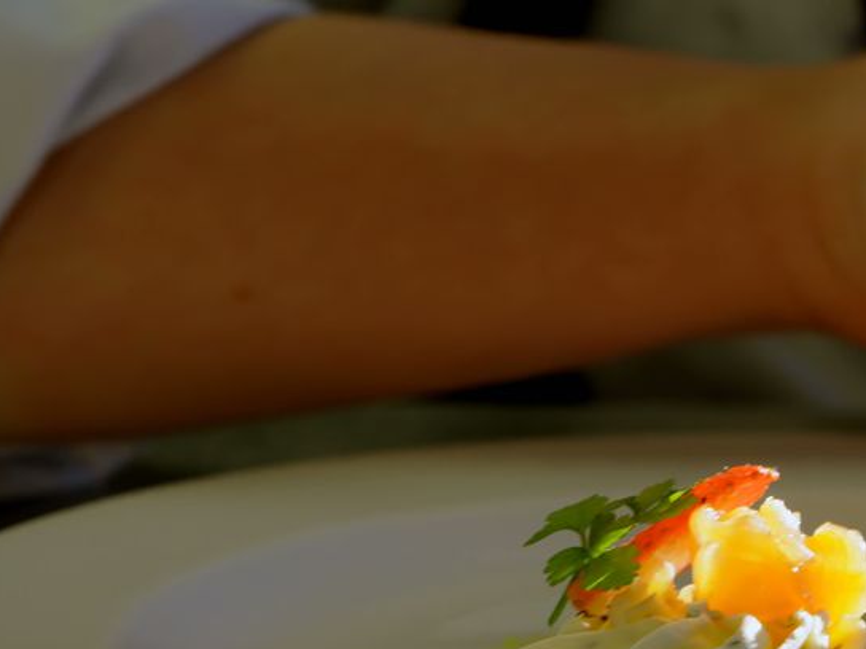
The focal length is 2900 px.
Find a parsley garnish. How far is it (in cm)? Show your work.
Location: (604, 538)
Endpoints: (548, 579), (683, 489)
Apparent size = sqrt((683 - 548)**2 + (579 - 489)**2) = 162 px
True size ~ 2.6 cm
Depth = focal length * true size / apparent size = 2900 * 2.6 / 162 = 46.5 cm
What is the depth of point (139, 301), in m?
0.660
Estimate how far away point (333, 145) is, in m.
0.675
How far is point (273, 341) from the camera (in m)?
0.671
